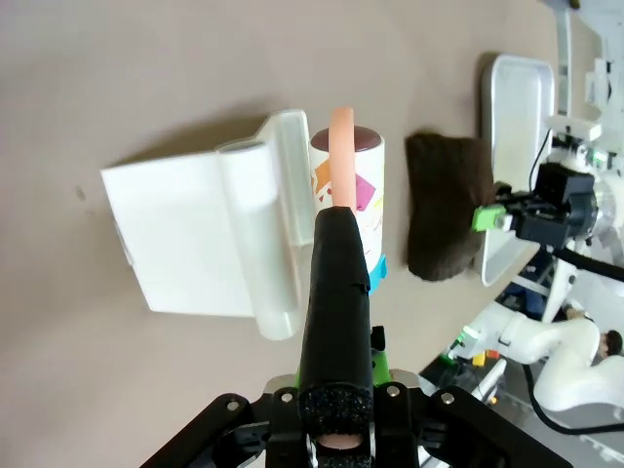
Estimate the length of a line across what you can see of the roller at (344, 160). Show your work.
True size ≈ 1.2 cm
Endpoints: (329, 161), (354, 160)
Apparent size = √((354 − 329)² + (161 − 160)²) = 25 px
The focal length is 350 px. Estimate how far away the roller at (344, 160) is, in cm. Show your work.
Depth = focal length × true size ÷ apparent size = 350 × 1.2 ÷ 25 = 16.8 cm
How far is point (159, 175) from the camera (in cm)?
17.9
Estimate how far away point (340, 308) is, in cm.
10.5
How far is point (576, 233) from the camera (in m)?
0.334
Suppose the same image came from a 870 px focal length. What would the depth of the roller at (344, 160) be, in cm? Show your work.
Depth = focal length × true size ÷ apparent size = 870 × 1.2 ÷ 25 = 41.8 cm
